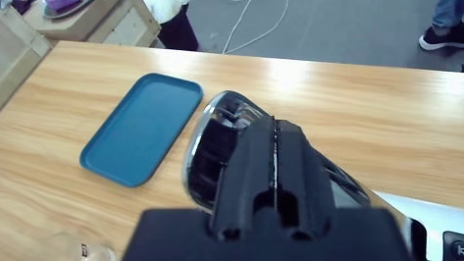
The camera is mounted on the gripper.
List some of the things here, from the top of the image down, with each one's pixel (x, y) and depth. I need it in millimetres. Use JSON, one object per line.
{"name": "black trash bin", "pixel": [178, 33], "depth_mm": 1630}
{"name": "blue plastic tray", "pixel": [136, 136], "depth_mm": 551}

